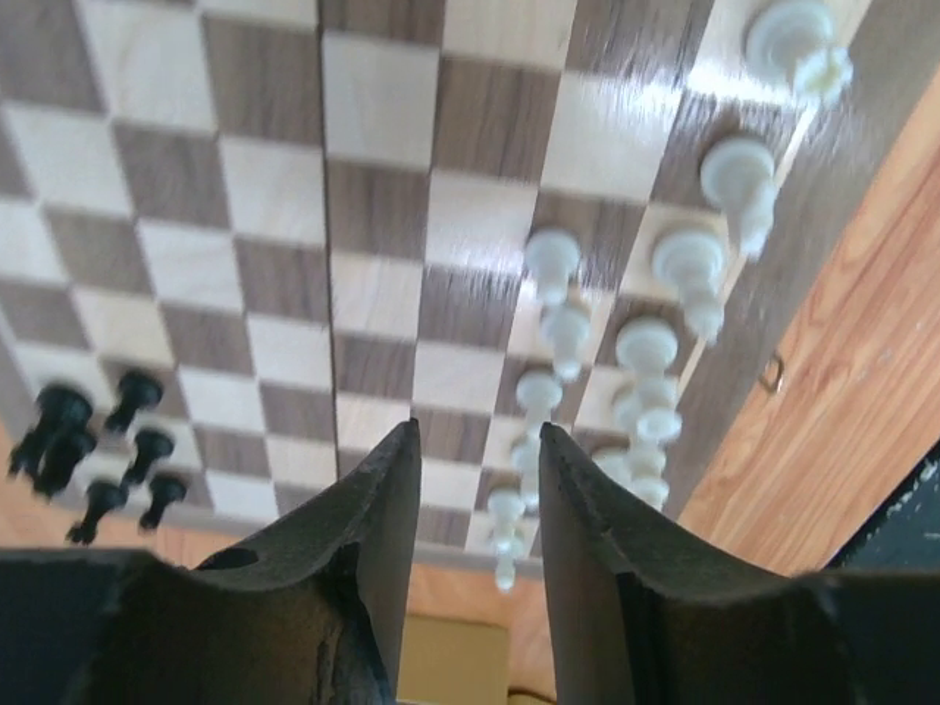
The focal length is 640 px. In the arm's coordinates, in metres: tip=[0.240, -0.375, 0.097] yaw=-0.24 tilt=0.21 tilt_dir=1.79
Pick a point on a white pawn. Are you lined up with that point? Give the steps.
White pawn: at (554, 253)
Where the gripper would land: (500, 289)
Offset right in the image: about 0.015 m
Offset up in the image: about 0.015 m
Image right, in the arm's axes = (cos(yaw), sin(yaw)) = (cos(-0.24), sin(-0.24)) = (0.971, -0.238)
Image up, in the arm's axes = (-sin(yaw), cos(yaw)) = (0.238, 0.971)
Move = offset right * image right + offset up * image up = 0.015 * (0.971, -0.238) + 0.015 * (0.238, 0.971) = (0.018, 0.011) m
Target = tip + move = (0.240, -0.375) + (0.018, 0.011) = (0.258, -0.364) m
Length of the move = sqrt(0.018^2 + 0.011^2) = 0.021 m
Lined up (within 0.02 m)? 0.021 >= 0.02, so no
